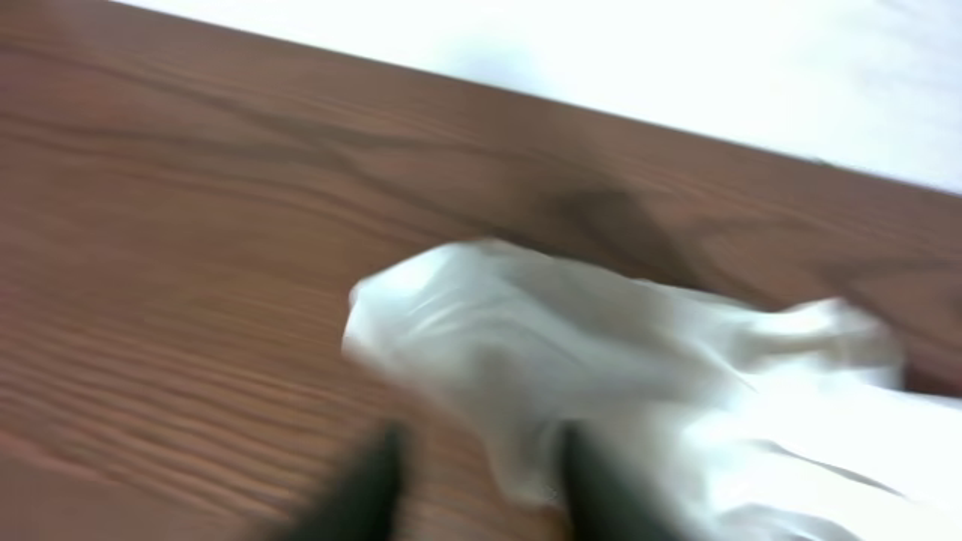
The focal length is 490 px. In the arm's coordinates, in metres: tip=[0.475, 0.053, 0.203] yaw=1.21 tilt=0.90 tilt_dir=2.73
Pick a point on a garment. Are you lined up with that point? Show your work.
Garment: pixel (729, 395)
Where the gripper would land if it went straight down: (458, 484)
Error right in the picture: about 0.171 m
Error up in the picture: about 0.053 m
Picture right, in the arm's axes = (cos(yaw), sin(yaw)) = (cos(1.21), sin(1.21)) = (0.353, 0.936)
Picture up, in the arm's axes = (-sin(yaw), cos(yaw)) = (-0.936, 0.353)
Move = error right * picture right + error up * picture up = 0.171 * (0.353, 0.936) + 0.053 * (-0.936, 0.353) = (0.011, 0.179) m
Target = tip + move = (0.475, 0.053) + (0.011, 0.179) = (0.486, 0.232) m
Distance to move = sqrt(0.011^2 + 0.179^2) = 0.179 m
Lined up (within 0.02 m)? 0.179 >= 0.02, so no
